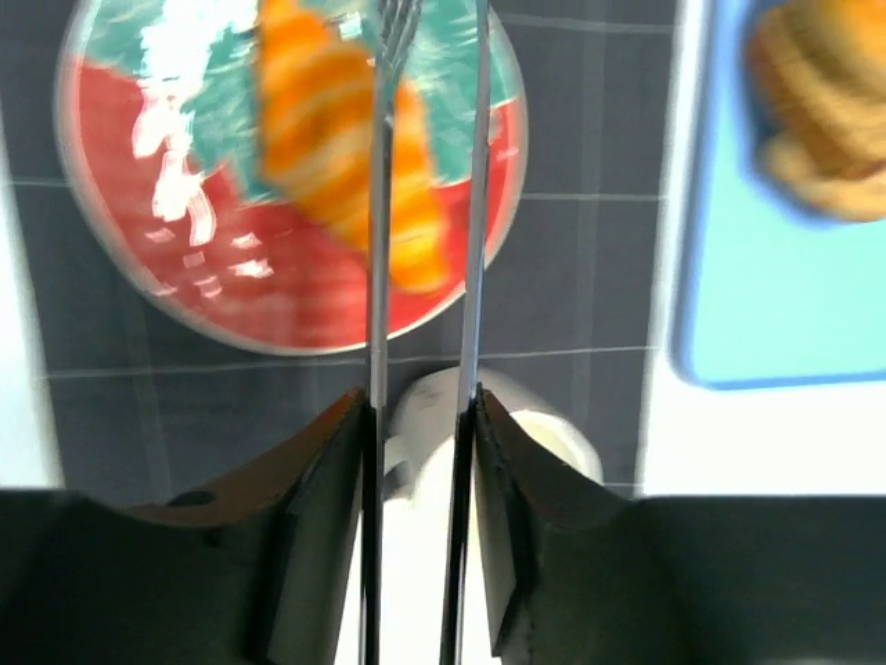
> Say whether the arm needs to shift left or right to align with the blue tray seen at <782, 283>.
right
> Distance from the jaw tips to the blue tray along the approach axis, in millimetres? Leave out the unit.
190
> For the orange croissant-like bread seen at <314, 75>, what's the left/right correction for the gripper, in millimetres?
left: 58
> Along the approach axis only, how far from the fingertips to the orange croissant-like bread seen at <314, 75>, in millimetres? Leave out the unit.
187
